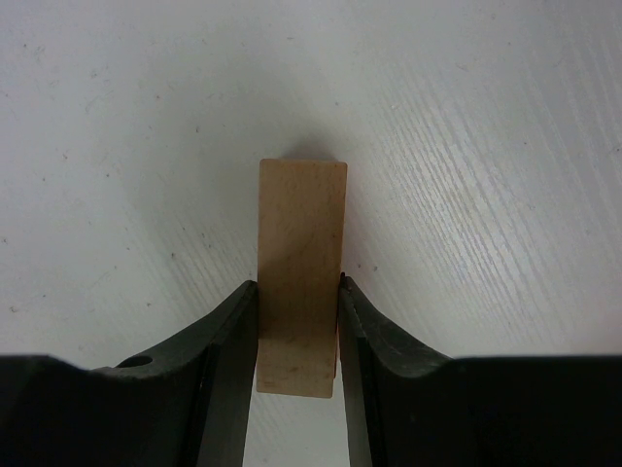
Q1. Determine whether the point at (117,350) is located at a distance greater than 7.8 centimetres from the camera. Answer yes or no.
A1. yes

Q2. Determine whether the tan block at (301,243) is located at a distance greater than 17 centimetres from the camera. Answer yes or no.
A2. no

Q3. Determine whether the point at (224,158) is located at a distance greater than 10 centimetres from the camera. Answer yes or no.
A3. yes

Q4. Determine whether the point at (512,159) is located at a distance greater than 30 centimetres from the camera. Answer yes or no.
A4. no

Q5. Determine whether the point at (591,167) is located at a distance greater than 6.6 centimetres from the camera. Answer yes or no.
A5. yes

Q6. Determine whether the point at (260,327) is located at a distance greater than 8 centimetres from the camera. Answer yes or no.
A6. yes

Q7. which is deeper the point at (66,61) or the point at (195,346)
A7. the point at (66,61)

